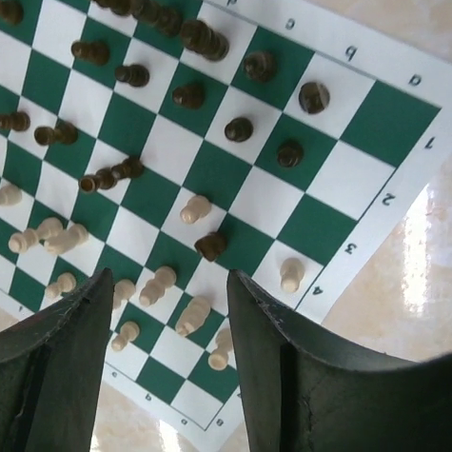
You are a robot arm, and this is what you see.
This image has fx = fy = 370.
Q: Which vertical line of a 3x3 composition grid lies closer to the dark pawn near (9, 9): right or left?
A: left
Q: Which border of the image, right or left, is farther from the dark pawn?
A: right
